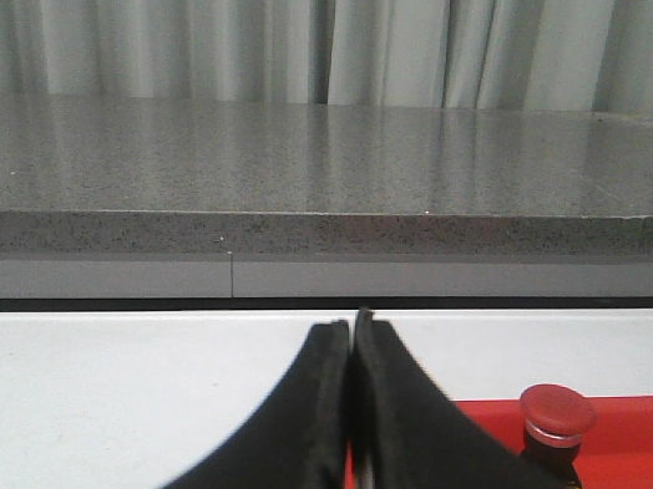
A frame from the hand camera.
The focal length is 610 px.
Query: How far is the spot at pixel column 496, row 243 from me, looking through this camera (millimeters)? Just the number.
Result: 566
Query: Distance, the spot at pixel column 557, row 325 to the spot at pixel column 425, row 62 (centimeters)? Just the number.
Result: 60.9
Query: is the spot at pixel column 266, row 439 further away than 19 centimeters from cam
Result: No
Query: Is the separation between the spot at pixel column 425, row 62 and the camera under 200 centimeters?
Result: Yes
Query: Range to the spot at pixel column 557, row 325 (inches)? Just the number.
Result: 22.2
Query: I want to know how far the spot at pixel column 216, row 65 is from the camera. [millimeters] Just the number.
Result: 1053
